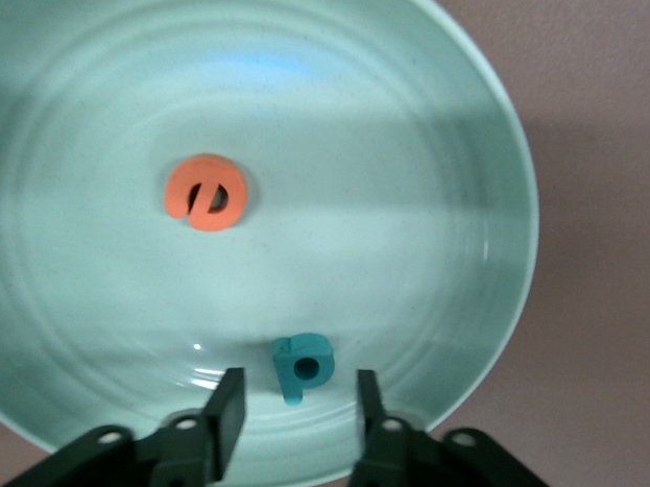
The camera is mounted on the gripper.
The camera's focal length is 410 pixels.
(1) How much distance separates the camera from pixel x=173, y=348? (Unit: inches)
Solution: 6.4
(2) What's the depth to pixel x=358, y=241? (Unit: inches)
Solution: 5.9
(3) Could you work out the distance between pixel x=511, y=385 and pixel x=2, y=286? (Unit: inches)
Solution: 8.5
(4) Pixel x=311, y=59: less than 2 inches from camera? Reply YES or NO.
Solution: NO
